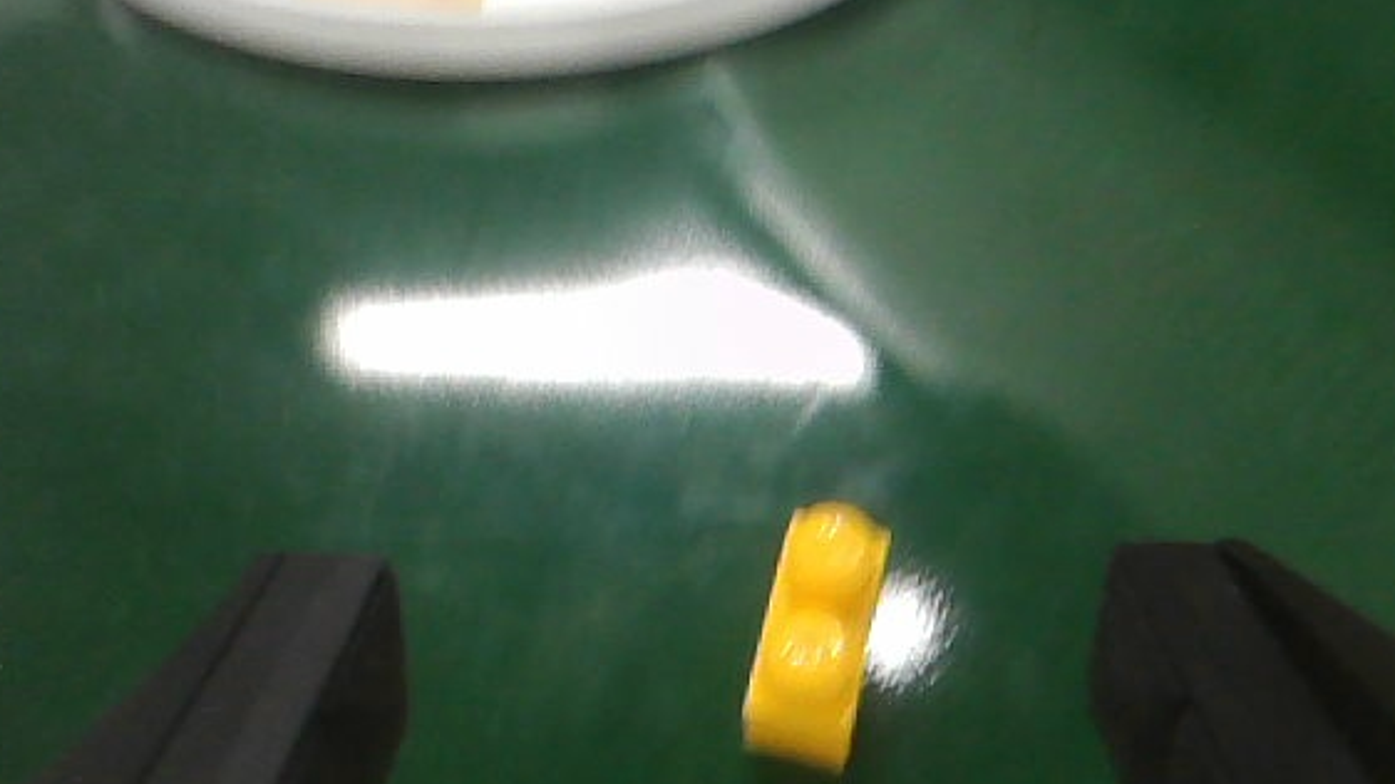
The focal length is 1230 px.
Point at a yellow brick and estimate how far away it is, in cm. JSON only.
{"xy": [810, 668], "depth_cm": 36.6}
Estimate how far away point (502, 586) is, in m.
0.441
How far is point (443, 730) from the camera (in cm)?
40.7
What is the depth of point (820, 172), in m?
0.592
